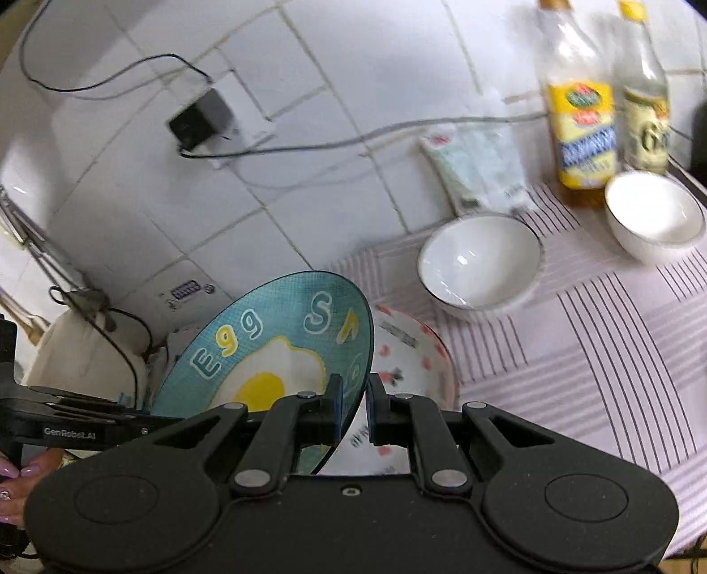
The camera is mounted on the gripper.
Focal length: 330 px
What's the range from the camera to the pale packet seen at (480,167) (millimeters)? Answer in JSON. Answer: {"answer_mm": 332}
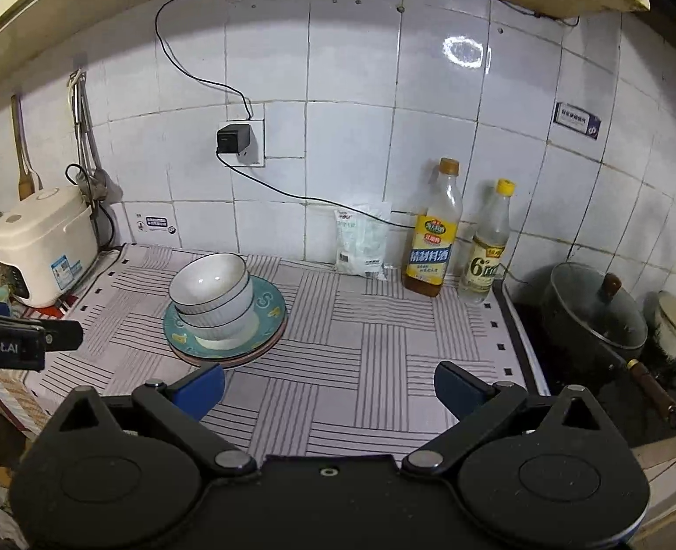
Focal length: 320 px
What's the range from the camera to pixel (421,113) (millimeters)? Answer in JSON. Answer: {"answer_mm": 512}
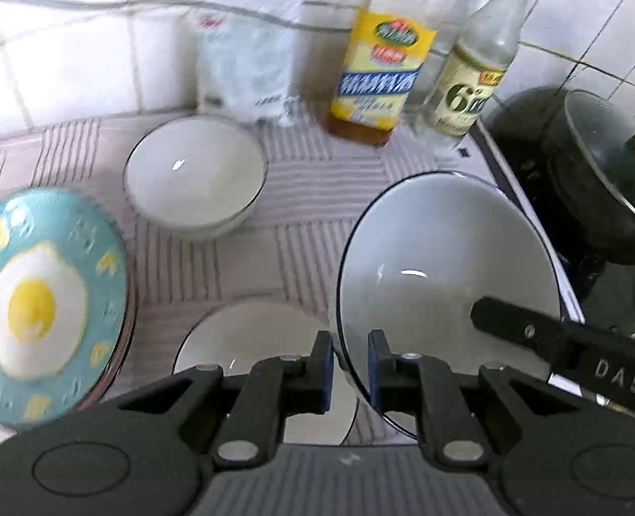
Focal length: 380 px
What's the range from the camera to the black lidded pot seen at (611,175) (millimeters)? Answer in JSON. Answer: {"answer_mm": 369}
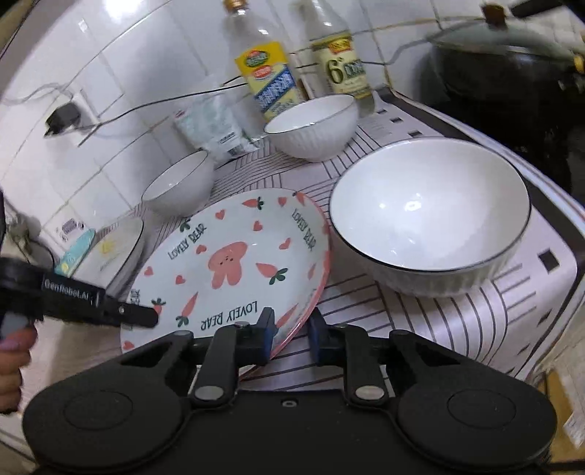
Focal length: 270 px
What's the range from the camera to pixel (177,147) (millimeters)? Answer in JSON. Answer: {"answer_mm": 476}
